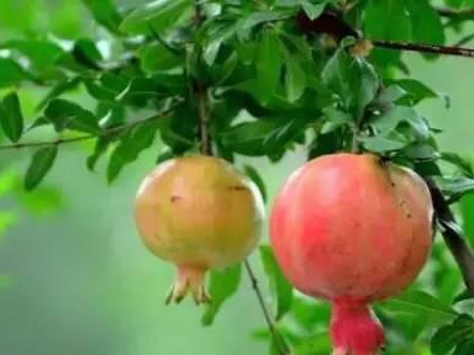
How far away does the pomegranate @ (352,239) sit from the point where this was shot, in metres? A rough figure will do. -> 0.89 m
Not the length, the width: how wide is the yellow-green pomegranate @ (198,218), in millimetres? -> 68 mm
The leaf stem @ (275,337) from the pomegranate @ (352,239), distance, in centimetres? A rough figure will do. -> 30 cm
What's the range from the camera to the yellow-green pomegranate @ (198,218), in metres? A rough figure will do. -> 1.02 m
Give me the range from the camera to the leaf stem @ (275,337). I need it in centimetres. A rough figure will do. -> 119 cm
